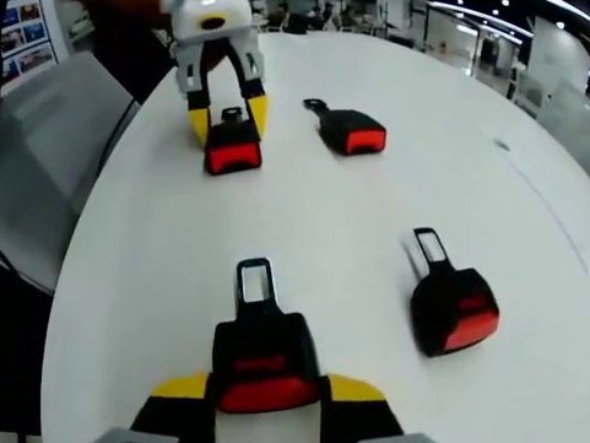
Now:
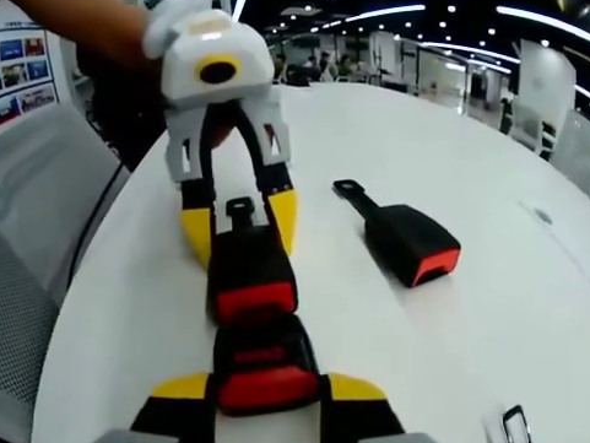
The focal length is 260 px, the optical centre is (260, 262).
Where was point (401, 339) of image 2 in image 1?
[335, 183]
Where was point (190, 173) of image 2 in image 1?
[193, 86]
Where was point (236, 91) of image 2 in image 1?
[225, 32]
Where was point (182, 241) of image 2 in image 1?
[186, 139]
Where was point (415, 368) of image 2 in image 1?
[344, 199]
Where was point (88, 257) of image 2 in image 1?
[112, 159]
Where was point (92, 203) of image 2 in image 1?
[110, 128]
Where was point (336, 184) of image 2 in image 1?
[305, 101]
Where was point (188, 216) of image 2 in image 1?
[192, 114]
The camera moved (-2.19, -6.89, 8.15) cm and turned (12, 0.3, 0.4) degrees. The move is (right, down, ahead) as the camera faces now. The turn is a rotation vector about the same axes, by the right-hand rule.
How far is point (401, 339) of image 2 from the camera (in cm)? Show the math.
In image 1: (335, 183)
Lens distortion: too large to triangulate
Depth ≈ 13.3 cm
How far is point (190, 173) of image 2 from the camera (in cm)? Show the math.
In image 1: (193, 86)
Lens distortion: too large to triangulate
Depth ≈ 17.7 cm
